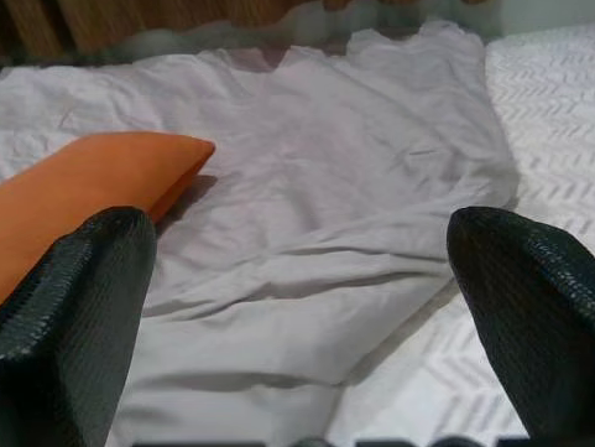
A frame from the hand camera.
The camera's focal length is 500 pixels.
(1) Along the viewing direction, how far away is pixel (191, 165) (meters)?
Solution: Approximately 0.652 m
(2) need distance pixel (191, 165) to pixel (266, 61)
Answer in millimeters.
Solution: Approximately 479 mm
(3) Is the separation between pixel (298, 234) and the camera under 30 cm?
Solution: No
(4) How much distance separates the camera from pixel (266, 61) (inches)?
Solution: Approximately 41.1 in
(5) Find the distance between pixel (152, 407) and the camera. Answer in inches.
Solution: Approximately 14.6 in
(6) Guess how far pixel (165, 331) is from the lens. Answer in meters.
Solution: Approximately 0.424 m
